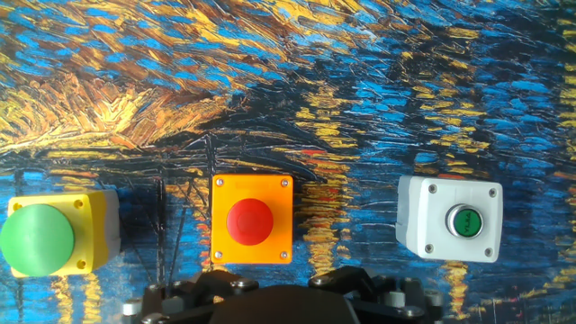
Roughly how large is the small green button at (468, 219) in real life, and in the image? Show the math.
Actual span ≈ 2.4 cm
Endpoints: (468, 209), (468, 237)
Span in pixels = 237 - 209 = 28 px
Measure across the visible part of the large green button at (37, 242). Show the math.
Actual span ≈ 5.7 cm
Endpoints: (37, 204), (37, 275)
Span in pixels = 275 - 204 = 71 px
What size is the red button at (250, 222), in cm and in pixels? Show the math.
Actual span ≈ 3.8 cm
Endpoints: (250, 199), (250, 245)
Span in pixels = 245 - 199 = 46 px
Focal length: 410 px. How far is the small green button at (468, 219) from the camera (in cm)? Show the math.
Depth = focal length · actual span / span in pixels = 410 · 2.4 / 28 = 35.1 cm
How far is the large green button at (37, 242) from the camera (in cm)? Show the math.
Depth = focal length · actual span / span in pixels = 410 · 5.7 / 71 = 32.9 cm
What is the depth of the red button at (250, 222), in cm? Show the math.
Depth = focal length · actual span / span in pixels = 410 · 3.8 / 46 = 33.9 cm
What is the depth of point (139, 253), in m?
0.42
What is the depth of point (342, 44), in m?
0.44
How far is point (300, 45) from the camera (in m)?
0.44
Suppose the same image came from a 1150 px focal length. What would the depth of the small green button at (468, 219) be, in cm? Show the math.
Depth = focal length · actual span / span in pixels = 1150 · 2.4 / 28 = 98.6 cm
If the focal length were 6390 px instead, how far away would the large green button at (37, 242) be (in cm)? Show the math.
Depth = focal length · actual span / span in pixels = 6390 · 5.7 / 71 = 513.0 cm
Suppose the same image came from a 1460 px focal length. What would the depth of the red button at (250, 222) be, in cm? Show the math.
Depth = focal length · actual span / span in pixels = 1460 · 3.8 / 46 = 120.6 cm
